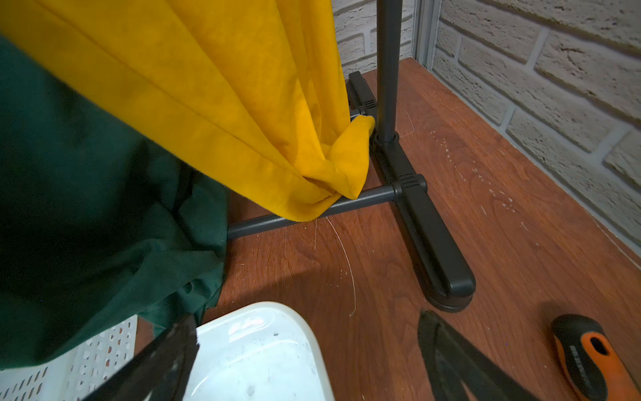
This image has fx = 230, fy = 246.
what correction lines the end effector up with the white basket at column 67, row 378? horizontal and vertical
Spell it out.
Answer:
nineteen centimetres to the left and eleven centimetres down
how far in front of the tool tip is the white basket at column 67, row 378, along the approach
Spell it out.
Answer:
three centimetres
